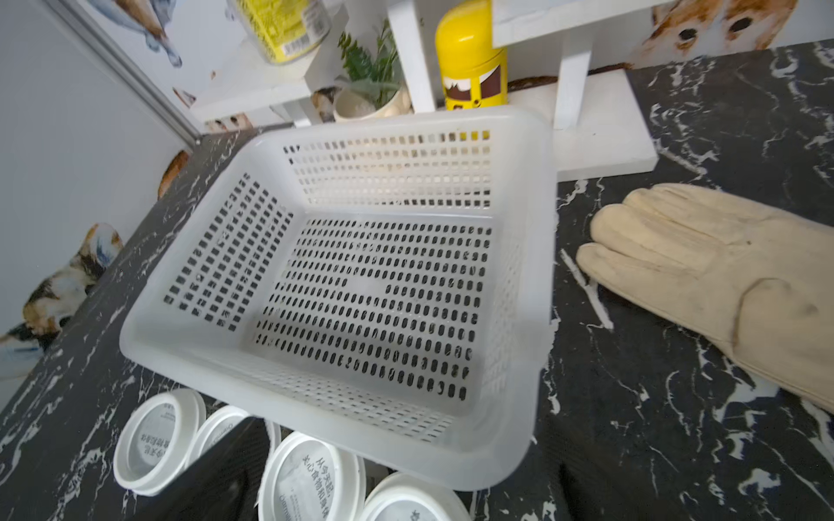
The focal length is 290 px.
Prompt: left/right distance from the fingertips to the white slotted basket seen at x=343, y=301
Tell me briefly.
Response: Something like 7.1 cm to the left.

Prompt: Which way must you shift to be aligned with the yogurt lid seen at x=157, y=435: left or right? Tell me briefly.
Response: I'm going with left.

Prompt: Tell me the distance between the camera and the yogurt lid seen at x=157, y=435. Tell me briefly.
Response: I'd estimate 24.7 cm.

Prompt: Tell me how much farther the gripper must advance to line up with the white slotted basket seen at x=343, y=301. Tell me briefly.
Response: About 21.5 cm.

Prompt: Find how much the yogurt lid seen at x=157, y=435 is above or below the end effector axis, per the wrist camera. Tell me briefly.
Response: 14.4 cm down relative to the gripper axis.

